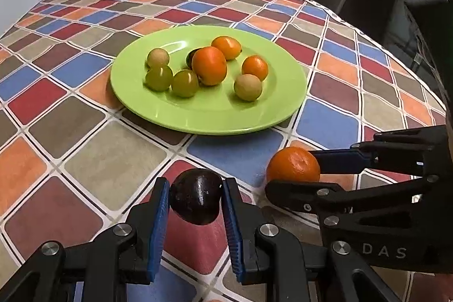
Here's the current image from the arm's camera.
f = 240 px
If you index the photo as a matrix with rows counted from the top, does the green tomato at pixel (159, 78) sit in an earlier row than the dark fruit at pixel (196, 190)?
yes

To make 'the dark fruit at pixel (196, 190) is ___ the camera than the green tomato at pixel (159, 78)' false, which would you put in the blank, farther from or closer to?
farther from

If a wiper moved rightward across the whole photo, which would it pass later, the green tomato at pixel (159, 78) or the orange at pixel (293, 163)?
the orange

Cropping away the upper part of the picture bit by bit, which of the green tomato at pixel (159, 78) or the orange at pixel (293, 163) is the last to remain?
the orange

